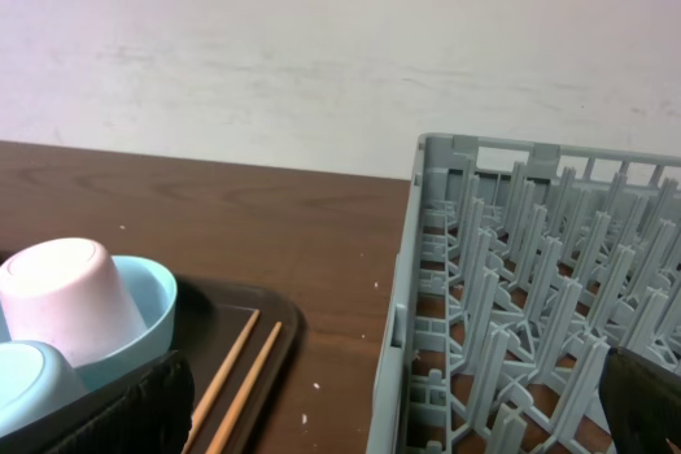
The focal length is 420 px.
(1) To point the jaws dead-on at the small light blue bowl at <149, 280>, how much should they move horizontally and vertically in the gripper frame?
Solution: 0.177 m left, then 0.091 m down
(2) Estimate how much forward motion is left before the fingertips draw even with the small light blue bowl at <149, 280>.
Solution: Approx. 0.194 m
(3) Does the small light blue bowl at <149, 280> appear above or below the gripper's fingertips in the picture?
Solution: Above
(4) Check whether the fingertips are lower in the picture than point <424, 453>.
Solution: No
